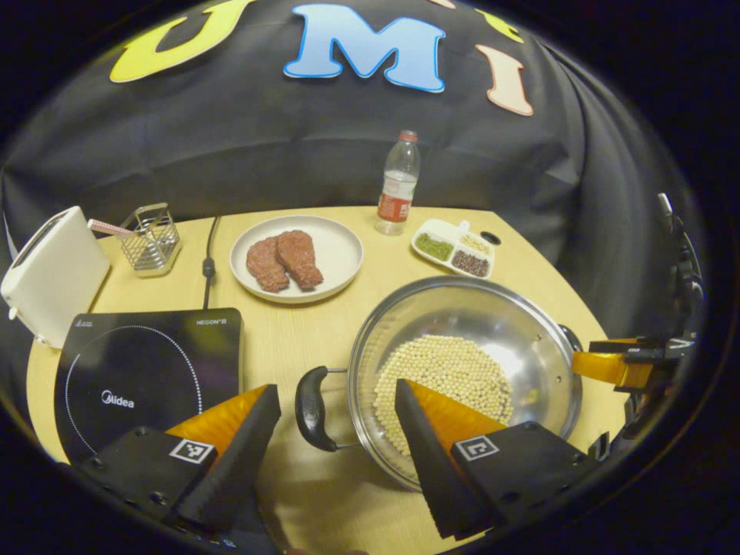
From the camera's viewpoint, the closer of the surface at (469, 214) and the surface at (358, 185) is the surface at (358, 185).
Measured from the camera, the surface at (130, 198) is 321 millimeters away.
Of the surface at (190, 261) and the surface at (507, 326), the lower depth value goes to the surface at (507, 326).
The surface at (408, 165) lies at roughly 381 millimeters from the camera.
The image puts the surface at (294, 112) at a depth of 346 millimeters.
